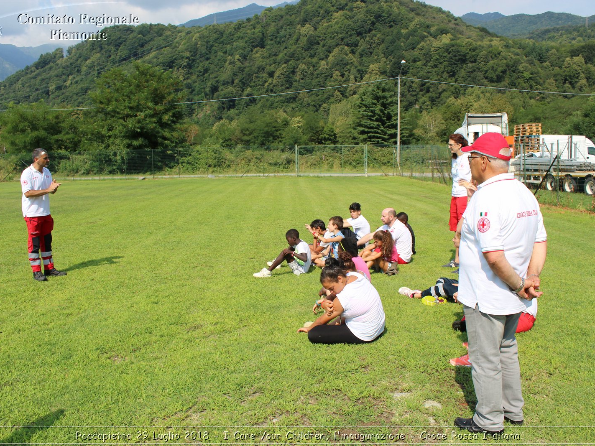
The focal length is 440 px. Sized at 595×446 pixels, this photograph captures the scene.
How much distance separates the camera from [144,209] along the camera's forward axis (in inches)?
653

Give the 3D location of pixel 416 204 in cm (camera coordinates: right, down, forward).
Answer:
(473, -75, 1739)

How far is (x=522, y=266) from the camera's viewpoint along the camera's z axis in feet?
9.62

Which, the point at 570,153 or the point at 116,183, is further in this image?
the point at 116,183

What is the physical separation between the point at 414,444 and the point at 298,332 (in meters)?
2.03

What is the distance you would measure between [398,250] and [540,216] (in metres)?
4.90

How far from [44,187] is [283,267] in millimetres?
4274

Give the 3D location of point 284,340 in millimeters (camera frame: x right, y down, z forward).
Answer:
(-136, 1272, 4766)

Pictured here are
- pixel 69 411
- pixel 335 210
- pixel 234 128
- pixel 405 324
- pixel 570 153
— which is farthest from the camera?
pixel 234 128

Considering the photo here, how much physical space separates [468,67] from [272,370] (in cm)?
8557

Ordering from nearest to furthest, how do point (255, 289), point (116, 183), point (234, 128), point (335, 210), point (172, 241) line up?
point (255, 289) → point (172, 241) → point (335, 210) → point (116, 183) → point (234, 128)

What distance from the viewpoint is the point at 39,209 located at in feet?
23.9

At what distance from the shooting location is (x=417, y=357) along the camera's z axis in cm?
433

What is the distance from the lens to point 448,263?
8.01 meters

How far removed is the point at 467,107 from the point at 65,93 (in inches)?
2614

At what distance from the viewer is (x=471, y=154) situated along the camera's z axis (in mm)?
3028

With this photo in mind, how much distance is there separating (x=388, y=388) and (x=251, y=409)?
1.19 meters

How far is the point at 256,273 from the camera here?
752 cm

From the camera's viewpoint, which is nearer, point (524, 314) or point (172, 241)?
point (524, 314)

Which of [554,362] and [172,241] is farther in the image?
[172,241]

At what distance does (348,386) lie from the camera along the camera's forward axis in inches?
149

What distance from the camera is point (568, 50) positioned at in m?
74.6

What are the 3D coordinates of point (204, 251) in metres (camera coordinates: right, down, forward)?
(-1.98, 0.59, 9.33)
